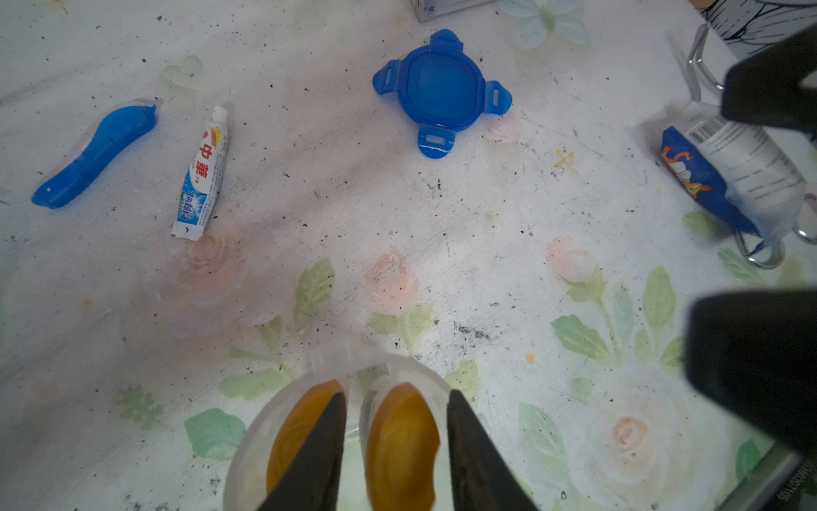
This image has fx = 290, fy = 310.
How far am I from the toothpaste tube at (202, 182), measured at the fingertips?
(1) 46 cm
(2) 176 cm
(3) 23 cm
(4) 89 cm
(3) 23 cm
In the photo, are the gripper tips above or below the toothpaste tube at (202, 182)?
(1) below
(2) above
(1) below
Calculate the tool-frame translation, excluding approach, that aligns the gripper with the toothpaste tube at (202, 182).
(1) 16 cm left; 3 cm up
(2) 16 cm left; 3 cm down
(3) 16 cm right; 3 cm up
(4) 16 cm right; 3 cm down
(1) 16 cm left; 3 cm up
